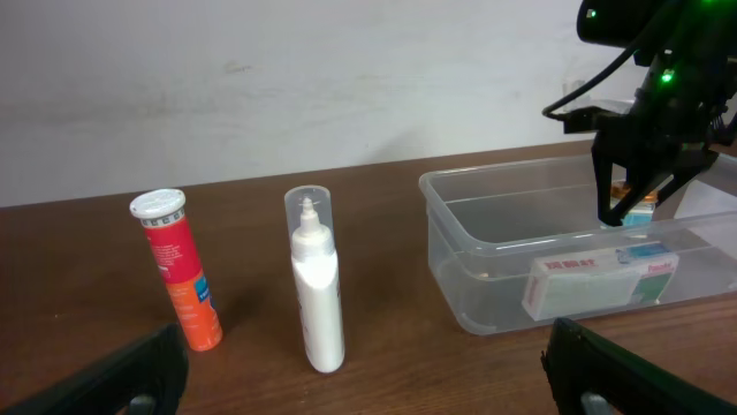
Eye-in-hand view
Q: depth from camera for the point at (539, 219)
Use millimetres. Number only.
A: 409
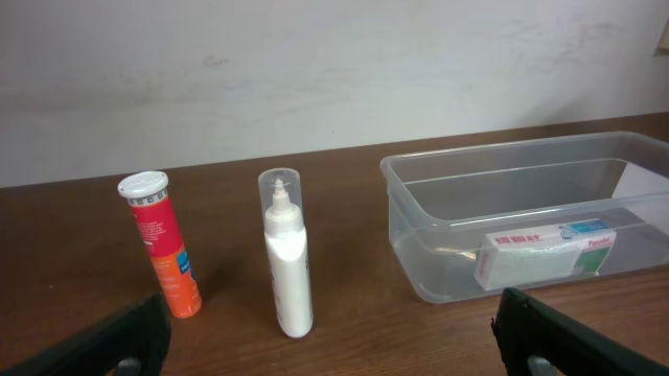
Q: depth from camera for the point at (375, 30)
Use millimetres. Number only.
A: 564
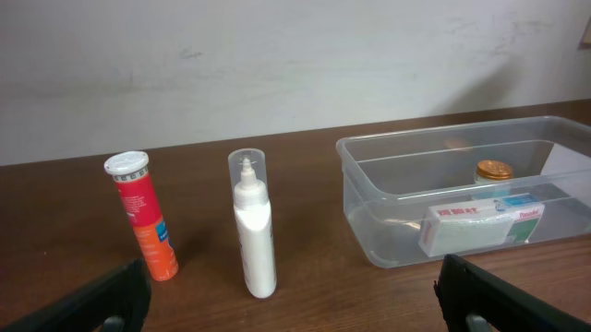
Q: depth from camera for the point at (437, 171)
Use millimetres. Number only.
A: 408
